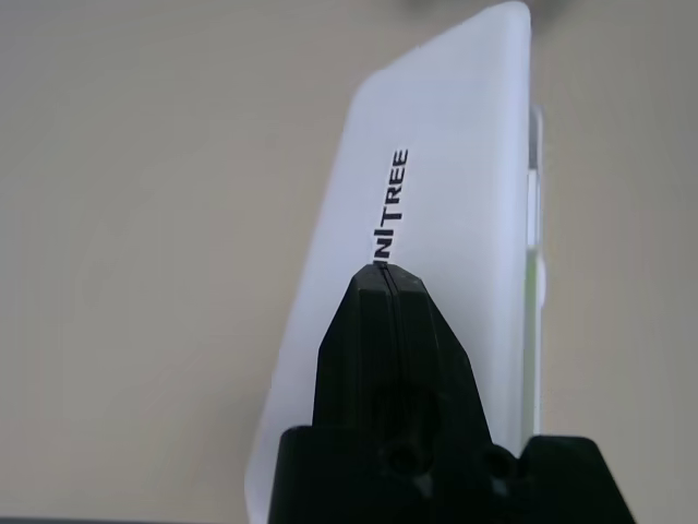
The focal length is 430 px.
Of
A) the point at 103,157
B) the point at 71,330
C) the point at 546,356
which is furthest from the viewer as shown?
the point at 103,157

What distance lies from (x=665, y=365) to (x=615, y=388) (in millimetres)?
19

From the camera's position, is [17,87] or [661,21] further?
[17,87]

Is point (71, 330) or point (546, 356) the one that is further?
point (71, 330)

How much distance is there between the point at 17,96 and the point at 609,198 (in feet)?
1.20

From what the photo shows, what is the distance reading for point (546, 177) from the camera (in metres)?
0.19

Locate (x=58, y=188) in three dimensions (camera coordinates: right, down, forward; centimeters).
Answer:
(-16.5, -4.3, 24.5)

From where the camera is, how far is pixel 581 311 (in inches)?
6.26

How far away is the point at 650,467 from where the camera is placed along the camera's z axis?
13.2 centimetres

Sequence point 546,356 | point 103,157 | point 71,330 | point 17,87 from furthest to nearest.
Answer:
point 17,87, point 103,157, point 71,330, point 546,356

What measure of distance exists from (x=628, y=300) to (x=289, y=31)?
0.25m

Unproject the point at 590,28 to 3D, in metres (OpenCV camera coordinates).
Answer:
(0.128, -0.124, 0.227)

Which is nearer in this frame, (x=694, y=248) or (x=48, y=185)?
(x=694, y=248)

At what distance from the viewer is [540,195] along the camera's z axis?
7.30 inches

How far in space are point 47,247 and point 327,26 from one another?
209 mm

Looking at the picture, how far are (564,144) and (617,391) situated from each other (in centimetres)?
11.1

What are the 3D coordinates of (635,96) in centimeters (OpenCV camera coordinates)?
(13.4, -7.8, 20.0)

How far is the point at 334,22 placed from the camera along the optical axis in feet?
0.90

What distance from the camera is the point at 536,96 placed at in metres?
0.21

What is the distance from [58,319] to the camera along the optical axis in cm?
20.2

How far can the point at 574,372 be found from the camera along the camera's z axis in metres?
0.15

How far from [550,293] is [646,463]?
0.06 meters

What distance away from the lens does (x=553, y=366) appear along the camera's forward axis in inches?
5.98
